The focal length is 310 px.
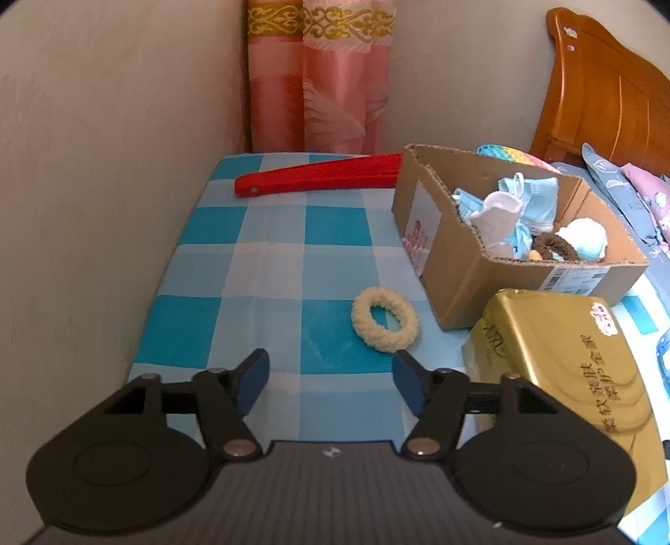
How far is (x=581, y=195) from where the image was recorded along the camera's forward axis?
0.841ft

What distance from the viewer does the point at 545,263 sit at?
0.494ft

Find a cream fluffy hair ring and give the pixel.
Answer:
(385, 319)

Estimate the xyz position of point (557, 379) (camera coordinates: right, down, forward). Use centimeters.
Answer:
(9.8, 4.2, 10.4)

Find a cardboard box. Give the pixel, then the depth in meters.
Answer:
[473,268], 0.154 meters

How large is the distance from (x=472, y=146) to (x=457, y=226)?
42.41 inches

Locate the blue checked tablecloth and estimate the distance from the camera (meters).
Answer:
(268, 268), 0.227 meters

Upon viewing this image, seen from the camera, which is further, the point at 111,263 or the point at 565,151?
the point at 565,151

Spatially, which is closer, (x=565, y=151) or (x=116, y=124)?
(x=116, y=124)

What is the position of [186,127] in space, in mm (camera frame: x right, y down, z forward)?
(-133, -142, 240)

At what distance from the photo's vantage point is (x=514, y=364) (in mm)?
122

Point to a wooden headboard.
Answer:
[603,97]

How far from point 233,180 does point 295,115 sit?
21.0cm

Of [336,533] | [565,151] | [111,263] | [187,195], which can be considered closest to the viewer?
[336,533]

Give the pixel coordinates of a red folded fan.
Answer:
[318,178]

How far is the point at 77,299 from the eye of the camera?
116 millimetres

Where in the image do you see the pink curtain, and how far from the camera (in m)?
(318, 76), 0.360 m

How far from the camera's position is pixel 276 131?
46.8cm

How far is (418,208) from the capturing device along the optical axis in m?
0.219

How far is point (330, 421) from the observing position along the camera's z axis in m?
0.153

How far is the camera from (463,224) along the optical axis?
0.529 feet

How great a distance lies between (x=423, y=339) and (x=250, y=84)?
45.2 cm

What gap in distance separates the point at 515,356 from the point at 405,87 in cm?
101.3
